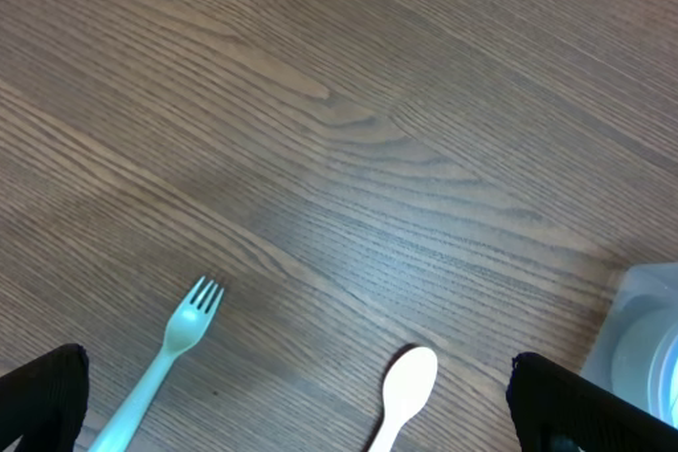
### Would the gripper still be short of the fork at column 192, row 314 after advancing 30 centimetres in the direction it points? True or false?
false

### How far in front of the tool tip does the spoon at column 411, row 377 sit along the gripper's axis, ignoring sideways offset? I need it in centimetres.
It's 15.3 centimetres.

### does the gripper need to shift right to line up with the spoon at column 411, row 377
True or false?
true

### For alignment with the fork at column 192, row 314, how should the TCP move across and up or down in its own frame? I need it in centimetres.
To center the fork at column 192, row 314 on the tool axis, the gripper moves 7.5 centimetres left and 12.1 centimetres down.

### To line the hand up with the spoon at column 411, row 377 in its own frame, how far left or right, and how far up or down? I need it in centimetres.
The gripper should go 7.8 centimetres right and 16.5 centimetres down.

